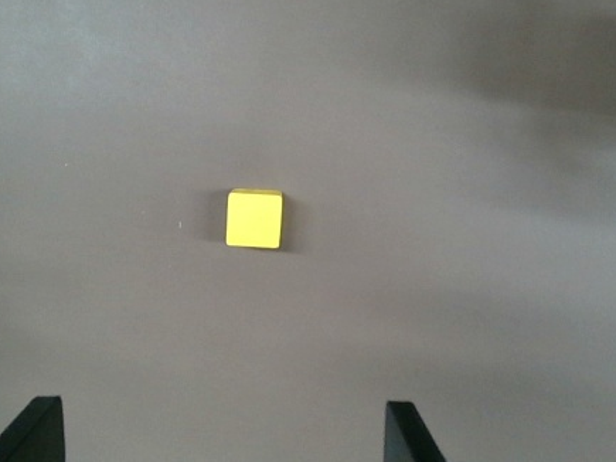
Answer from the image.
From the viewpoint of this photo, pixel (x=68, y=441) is 0.584 metres away.
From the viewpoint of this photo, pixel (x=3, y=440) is 0.122 metres away.
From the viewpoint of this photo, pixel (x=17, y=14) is 0.511 metres away.
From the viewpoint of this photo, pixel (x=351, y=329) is 0.572 metres away.
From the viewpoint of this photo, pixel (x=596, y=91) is 0.541 metres away.
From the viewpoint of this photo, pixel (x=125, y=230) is 0.549 metres away.
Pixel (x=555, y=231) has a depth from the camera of 0.562 metres.
